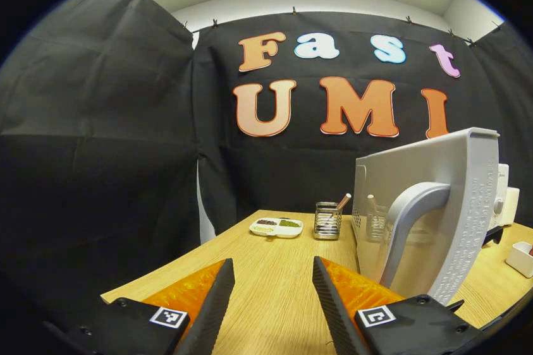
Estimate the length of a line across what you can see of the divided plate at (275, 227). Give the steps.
Physical size ≈ 17.1 cm
Edges: (249, 226), (303, 228)
Size in the image = √((303 - 249)² + (228 - 226)²) = 54 px
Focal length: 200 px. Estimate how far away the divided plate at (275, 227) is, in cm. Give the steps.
Distance from the camera = focal length · physical size / size in the image = 200 · 17.1 / 54 = 63.3 cm
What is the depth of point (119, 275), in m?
0.52
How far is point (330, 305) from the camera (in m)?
0.09
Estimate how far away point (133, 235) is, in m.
0.62
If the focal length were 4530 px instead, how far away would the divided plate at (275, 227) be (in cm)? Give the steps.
Distance from the camera = focal length · physical size / size in the image = 4530 · 17.1 / 54 = 1434.5 cm
